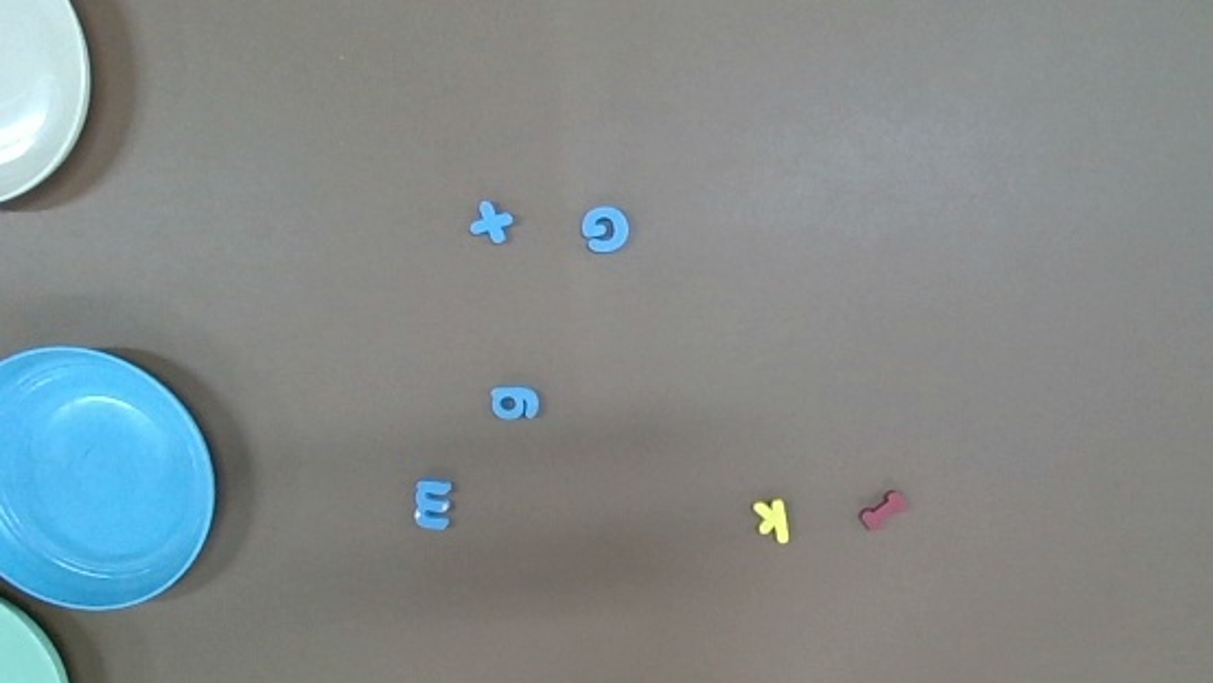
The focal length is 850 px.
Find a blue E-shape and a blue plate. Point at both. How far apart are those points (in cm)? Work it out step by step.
Blue E-shape: pixel (605, 224), depth ≈ 60.0 cm
Blue plate: pixel (104, 454), depth ≈ 63.3 cm
Offset across the image ≈ 41.6 cm
Depth offset = 63.3 - 60.0 = 3.3 cm
Straight-line distance = √(offset across the image² + depth offset²) = √(41.6² + 3.3²) = 41.7 cm
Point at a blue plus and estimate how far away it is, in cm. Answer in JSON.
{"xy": [493, 222], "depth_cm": 60.1}
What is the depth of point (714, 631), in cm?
65.3
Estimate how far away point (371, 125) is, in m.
0.594
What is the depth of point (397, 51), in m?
0.585
